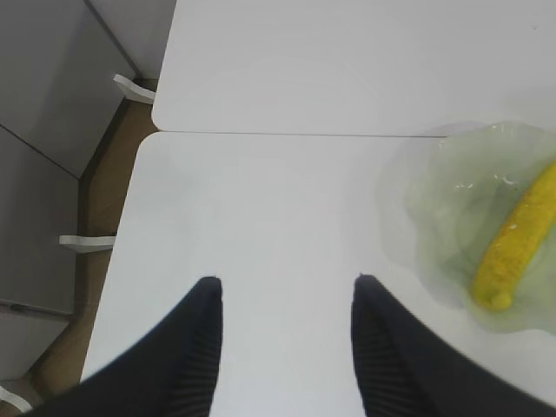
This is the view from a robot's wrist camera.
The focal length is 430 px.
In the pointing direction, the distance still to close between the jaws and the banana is twenty-eight centimetres.
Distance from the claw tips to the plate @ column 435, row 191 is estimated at forty centimetres.
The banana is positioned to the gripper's right.
